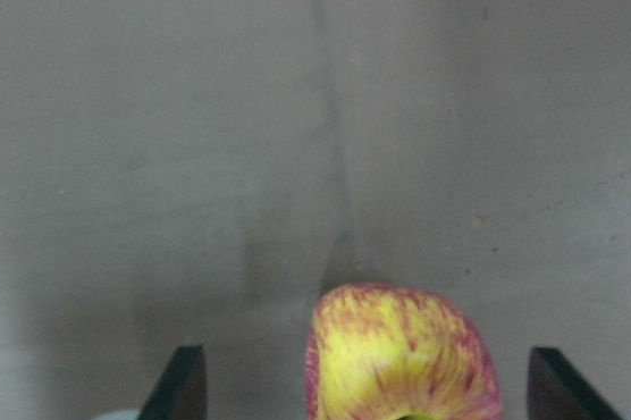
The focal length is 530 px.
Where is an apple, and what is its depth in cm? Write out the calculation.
Pixel: (403, 383)
Edges: (305, 373), (494, 373)
Size in the image = 494 − 305 = 189 px
True size ≈ 5.4 cm
Distance = focal length × true size / size in the image = 530 × 5.4 / 189 = 15.1 cm
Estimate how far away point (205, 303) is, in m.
0.184
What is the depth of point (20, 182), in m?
0.174
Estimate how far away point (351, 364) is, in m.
0.143
